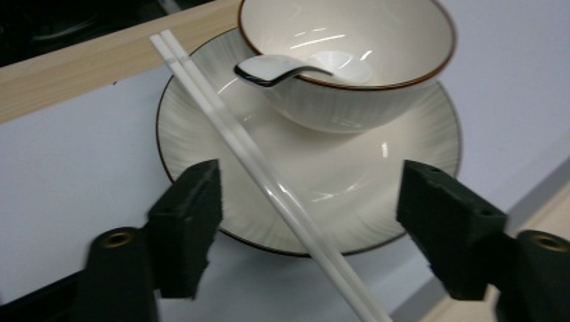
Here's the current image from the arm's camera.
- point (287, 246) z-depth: 14 cm
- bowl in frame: Yep
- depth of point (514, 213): 18 cm
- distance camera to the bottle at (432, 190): Not in this picture
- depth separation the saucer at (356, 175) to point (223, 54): 3 cm
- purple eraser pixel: Not in the image
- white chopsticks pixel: (256, 161)
